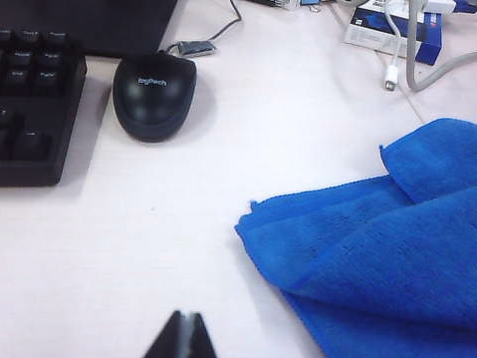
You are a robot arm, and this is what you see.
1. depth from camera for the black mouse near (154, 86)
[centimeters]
~32.4 cm.
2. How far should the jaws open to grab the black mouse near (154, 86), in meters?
~0.057 m.
